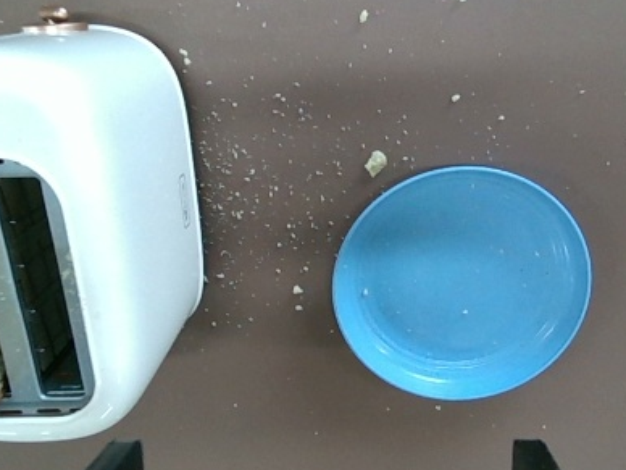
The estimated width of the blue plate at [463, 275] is 0.20 metres.
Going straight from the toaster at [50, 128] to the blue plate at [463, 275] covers 0.31 metres.
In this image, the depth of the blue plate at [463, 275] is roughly 0.49 metres.
